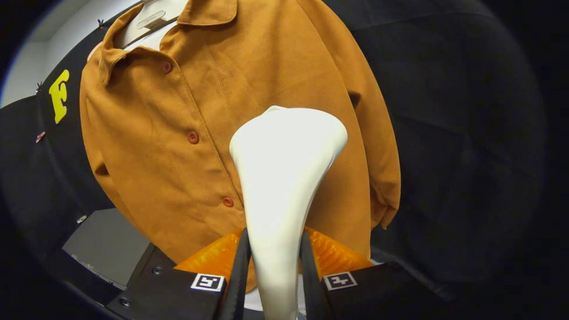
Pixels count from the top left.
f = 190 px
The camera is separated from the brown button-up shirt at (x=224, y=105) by 7.5 inches.
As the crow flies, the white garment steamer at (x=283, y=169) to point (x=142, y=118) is 7.9 inches.
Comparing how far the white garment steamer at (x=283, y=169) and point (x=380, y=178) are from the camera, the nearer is the white garment steamer at (x=283, y=169).
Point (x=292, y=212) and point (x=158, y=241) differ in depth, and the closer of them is point (x=292, y=212).
